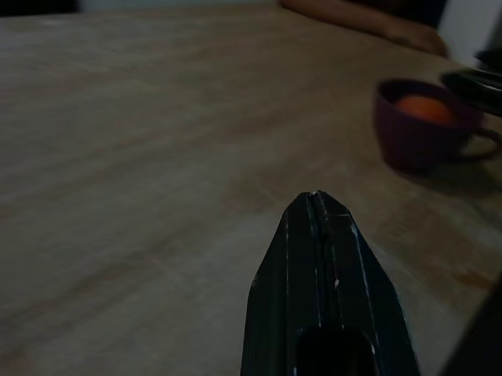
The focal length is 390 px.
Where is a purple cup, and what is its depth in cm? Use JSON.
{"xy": [416, 144], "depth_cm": 34.0}
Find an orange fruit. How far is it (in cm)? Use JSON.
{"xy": [424, 108], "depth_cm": 35.3}
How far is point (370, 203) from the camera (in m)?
0.323
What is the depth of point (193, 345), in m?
0.202
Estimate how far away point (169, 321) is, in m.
0.211
